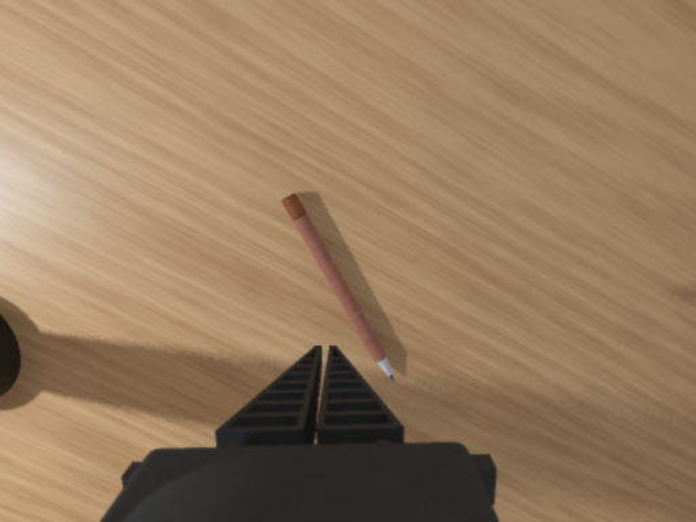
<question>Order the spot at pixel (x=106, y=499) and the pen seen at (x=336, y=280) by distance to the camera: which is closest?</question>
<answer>The pen seen at (x=336, y=280) is nearer.</answer>
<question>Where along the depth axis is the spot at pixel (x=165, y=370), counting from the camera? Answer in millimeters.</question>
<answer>Maybe 275 millimeters.</answer>
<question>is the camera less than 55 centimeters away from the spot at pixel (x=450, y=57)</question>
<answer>yes</answer>
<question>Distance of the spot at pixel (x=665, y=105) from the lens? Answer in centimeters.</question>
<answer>I'd estimate 22.5 centimeters.</answer>
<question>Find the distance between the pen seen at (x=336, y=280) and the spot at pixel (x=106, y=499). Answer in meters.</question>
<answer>Just about 0.255 meters.</answer>
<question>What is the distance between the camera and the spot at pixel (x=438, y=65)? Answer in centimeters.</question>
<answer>It's about 22.1 centimeters away.</answer>
